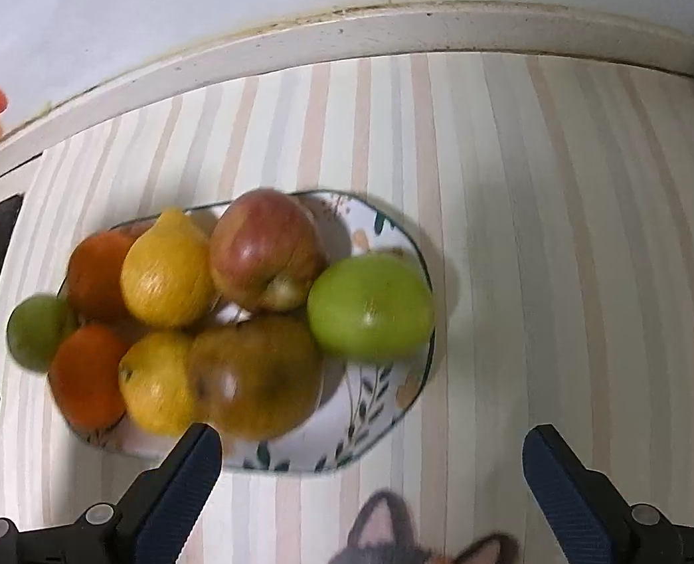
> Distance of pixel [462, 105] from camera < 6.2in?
nope
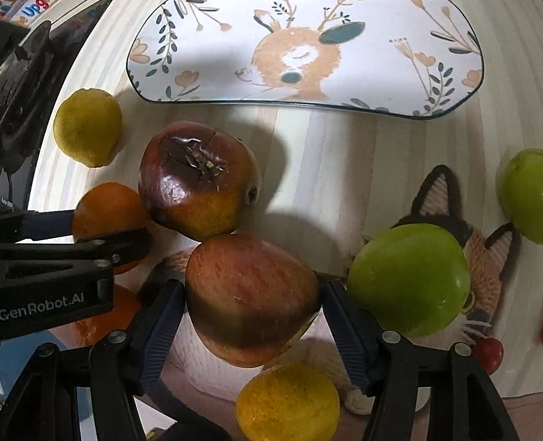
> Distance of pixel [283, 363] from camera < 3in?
nope
